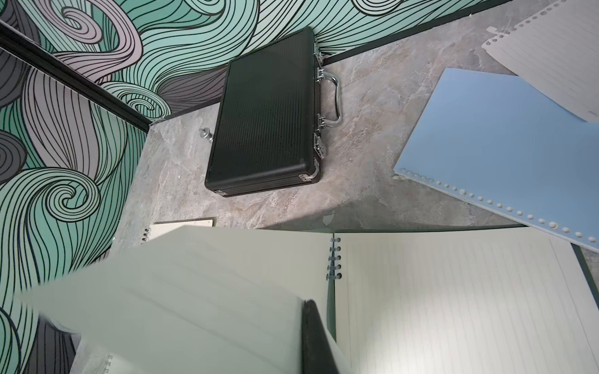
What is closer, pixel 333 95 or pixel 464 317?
pixel 464 317

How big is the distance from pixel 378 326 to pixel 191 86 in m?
0.64

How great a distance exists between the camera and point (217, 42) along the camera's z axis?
0.49 meters

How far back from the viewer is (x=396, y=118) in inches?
14.61

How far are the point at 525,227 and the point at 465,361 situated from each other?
0.15 metres

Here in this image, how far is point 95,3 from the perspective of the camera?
1.396 feet

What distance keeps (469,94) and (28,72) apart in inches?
34.01

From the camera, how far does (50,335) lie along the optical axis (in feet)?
1.60

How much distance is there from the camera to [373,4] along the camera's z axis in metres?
0.41

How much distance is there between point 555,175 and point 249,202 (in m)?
0.42

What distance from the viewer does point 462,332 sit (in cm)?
25.2

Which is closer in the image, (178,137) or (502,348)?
(502,348)

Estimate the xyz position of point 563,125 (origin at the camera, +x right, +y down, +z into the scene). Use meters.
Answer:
(0.322, -0.070, 0.280)

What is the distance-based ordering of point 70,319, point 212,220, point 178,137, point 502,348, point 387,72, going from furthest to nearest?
1. point 178,137
2. point 212,220
3. point 387,72
4. point 502,348
5. point 70,319

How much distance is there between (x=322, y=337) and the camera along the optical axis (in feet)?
0.24

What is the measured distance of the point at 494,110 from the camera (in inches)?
12.43

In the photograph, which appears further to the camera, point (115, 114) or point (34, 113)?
point (115, 114)

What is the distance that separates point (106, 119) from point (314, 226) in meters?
0.65

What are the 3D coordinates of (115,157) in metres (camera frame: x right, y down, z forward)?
(-0.510, -0.076, 0.632)

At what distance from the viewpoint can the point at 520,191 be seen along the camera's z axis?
274 mm

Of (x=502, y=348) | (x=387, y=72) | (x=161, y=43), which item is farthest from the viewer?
(x=161, y=43)

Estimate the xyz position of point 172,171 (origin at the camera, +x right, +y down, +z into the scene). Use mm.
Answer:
(-311, -34, 556)

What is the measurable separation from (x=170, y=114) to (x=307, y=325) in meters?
0.76
